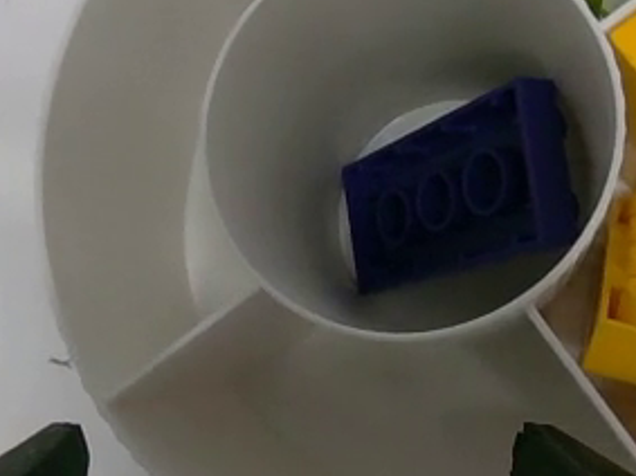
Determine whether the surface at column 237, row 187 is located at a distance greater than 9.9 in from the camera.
no
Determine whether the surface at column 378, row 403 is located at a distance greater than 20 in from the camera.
no
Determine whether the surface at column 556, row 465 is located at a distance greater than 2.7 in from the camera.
yes
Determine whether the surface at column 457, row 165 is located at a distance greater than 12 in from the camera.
no
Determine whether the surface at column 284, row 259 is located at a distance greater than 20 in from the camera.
no
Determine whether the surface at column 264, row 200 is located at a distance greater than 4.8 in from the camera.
yes
